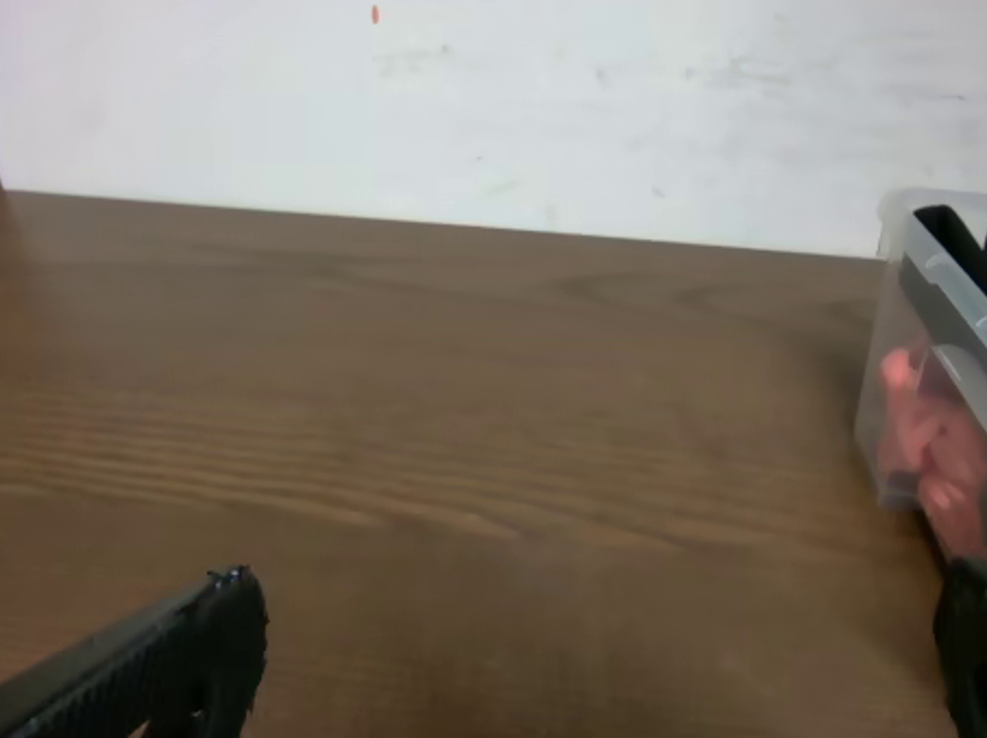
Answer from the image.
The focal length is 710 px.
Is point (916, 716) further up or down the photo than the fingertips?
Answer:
In the photo, point (916, 716) appears further down.
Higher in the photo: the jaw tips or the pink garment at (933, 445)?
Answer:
In the photo, the pink garment at (933, 445) appears higher than the jaw tips.
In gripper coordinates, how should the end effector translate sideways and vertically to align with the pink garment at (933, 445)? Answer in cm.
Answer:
In gripper coordinates, pointing the fingers straight at the pink garment at (933, 445) calls for a shift of 15 cm right and 10 cm down.
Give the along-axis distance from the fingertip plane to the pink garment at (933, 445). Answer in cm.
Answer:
Projected onto the approach axis, the distance from the fingertips to the pink garment comes to 19 cm.
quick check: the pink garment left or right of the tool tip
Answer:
To center on the pink garment, the arm must translate right.
